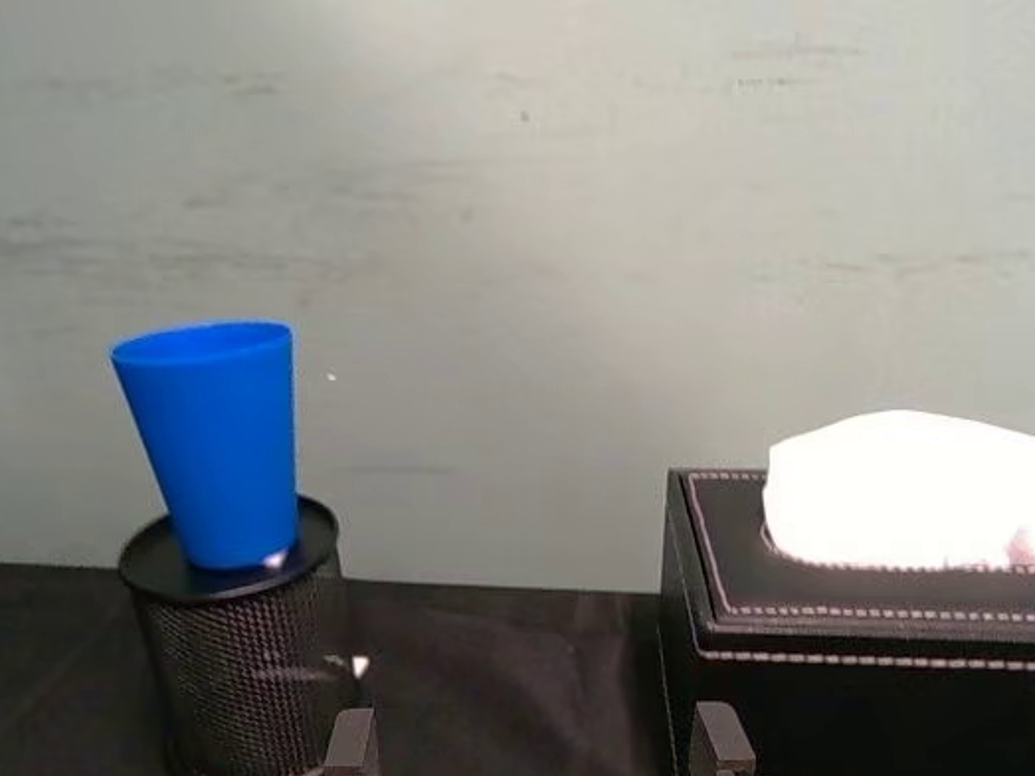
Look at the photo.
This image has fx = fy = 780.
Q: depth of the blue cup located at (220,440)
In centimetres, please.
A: 26.4
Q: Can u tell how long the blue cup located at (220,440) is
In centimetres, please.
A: 9.6
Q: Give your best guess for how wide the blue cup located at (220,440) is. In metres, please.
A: 0.051
